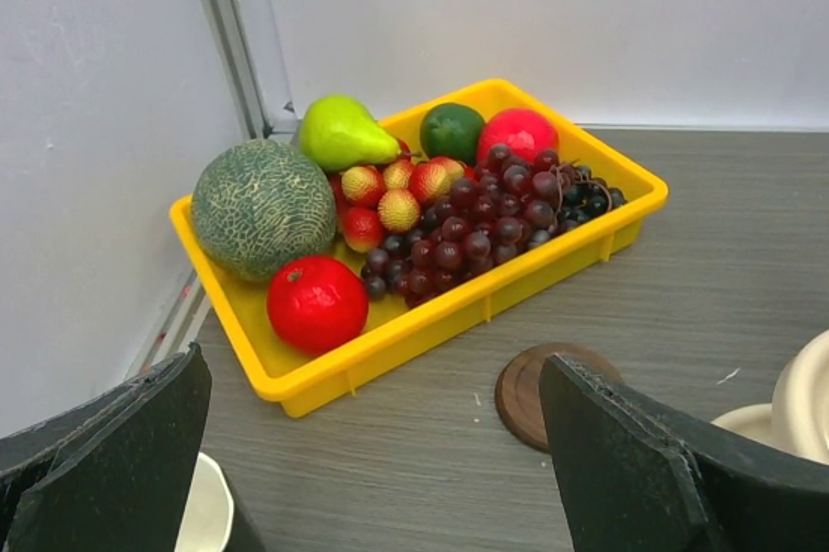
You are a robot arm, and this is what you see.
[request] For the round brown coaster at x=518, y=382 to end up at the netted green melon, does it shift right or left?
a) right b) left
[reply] b)
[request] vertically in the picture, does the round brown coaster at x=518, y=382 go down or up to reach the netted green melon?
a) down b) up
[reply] b)
